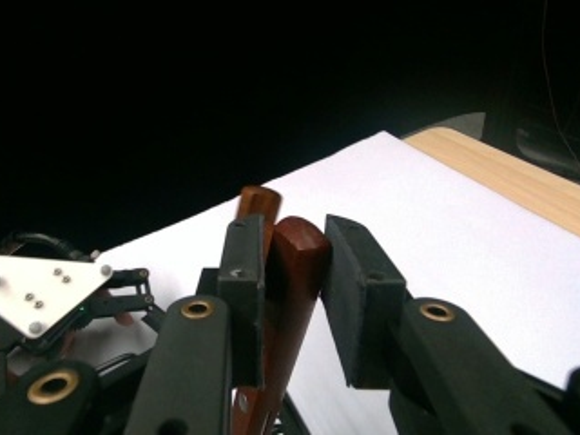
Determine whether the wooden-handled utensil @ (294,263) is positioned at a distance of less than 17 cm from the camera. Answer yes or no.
yes
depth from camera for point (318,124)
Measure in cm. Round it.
118
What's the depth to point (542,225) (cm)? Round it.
38
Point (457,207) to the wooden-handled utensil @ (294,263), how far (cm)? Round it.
35
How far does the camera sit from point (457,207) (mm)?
409
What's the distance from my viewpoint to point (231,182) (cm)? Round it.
114
